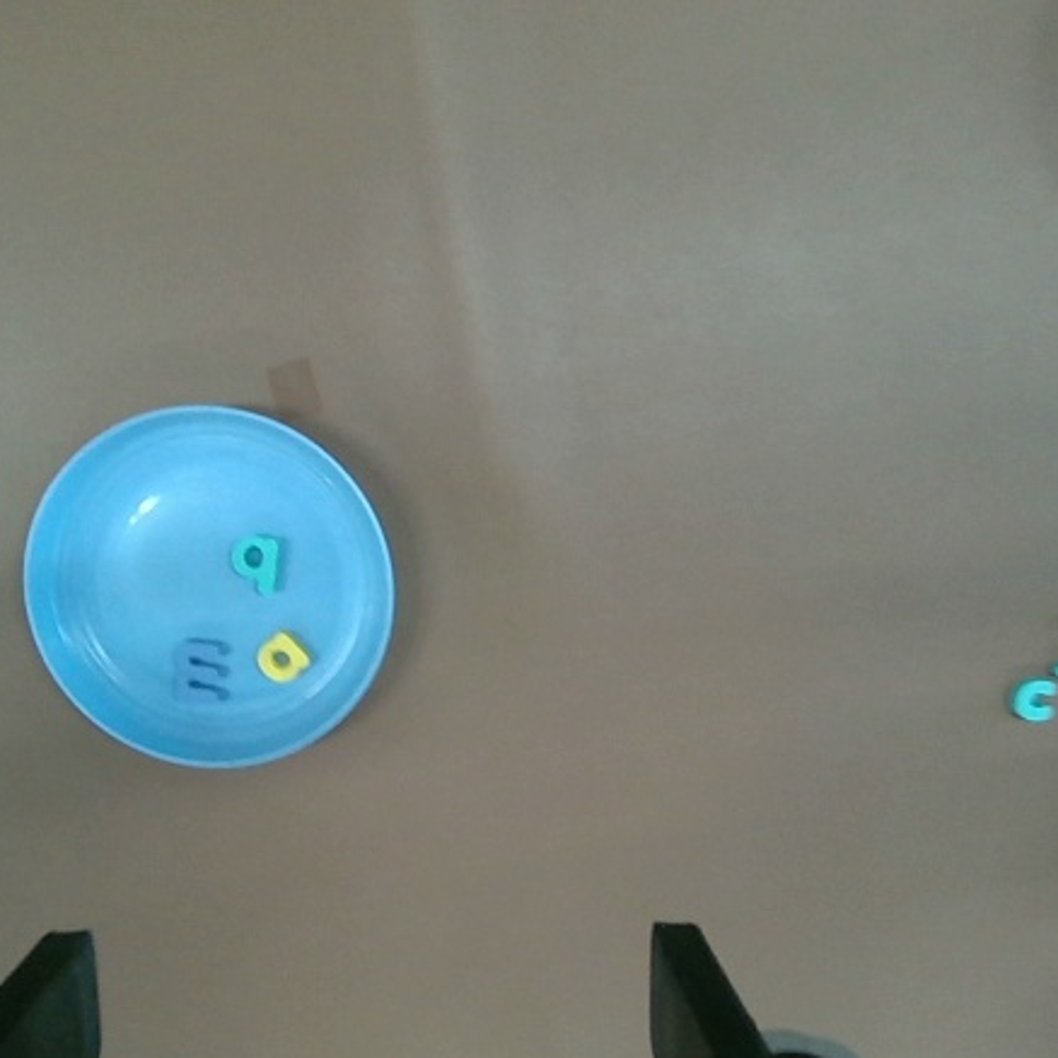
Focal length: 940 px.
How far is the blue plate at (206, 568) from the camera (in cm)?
50.5
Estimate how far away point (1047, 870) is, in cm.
56.8
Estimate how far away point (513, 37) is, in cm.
47.4
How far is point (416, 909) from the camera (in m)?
0.57
